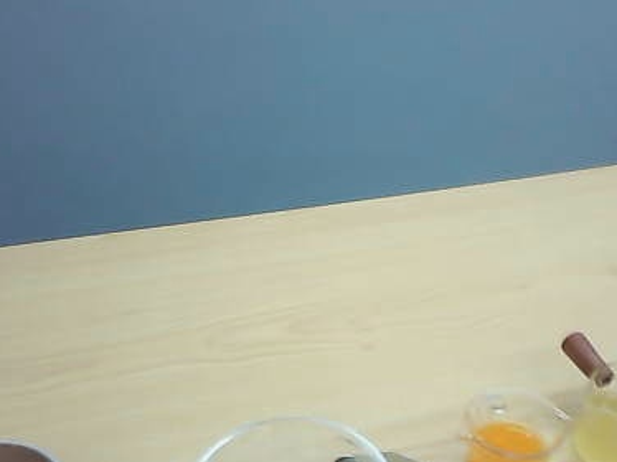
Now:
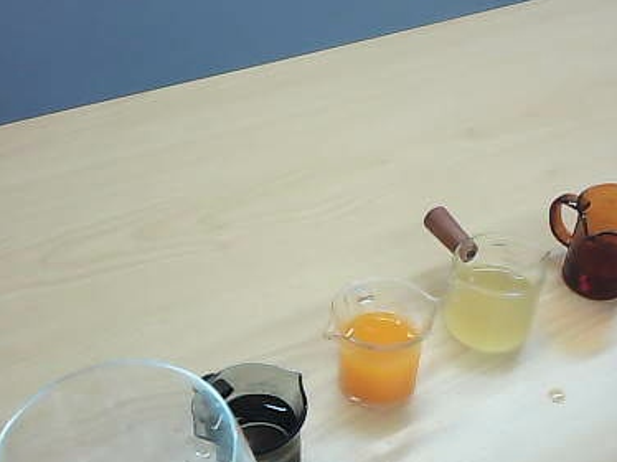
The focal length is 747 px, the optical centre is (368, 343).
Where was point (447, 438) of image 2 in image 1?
out of view
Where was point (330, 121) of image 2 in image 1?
[478, 246]
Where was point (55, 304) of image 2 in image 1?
[213, 379]
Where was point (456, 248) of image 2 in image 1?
[592, 373]
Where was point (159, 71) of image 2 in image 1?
[317, 192]
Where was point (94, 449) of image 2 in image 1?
out of view
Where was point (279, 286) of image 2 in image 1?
[415, 388]
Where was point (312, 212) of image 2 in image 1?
[453, 325]
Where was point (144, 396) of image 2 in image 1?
[312, 451]
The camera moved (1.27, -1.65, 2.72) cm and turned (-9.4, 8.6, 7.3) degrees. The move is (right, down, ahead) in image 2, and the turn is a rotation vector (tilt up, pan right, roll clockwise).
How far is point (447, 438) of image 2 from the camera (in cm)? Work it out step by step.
Match in image 1: out of view, so can't triangulate
Depth ~ 45.2 cm
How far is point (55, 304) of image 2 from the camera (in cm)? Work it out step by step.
Match in image 1: (213, 379)
Lens distortion: small
Corrected for the turn = (213, 379) rotated by (9.4, -8.6, -7.3) degrees = (89, 283)
Disparity in x = 89 - 55 = 34 px
Pixels from centre = 89 - 368 = -279 px
Depth = (focal length * move right - pixels from centre * move ahead) / disparity = (747 * 1.27 - (-279) * 2.72) / 34 = (948.69 - (-758.88)) / 34 = 1707.57 / 34 = 50.2 cm
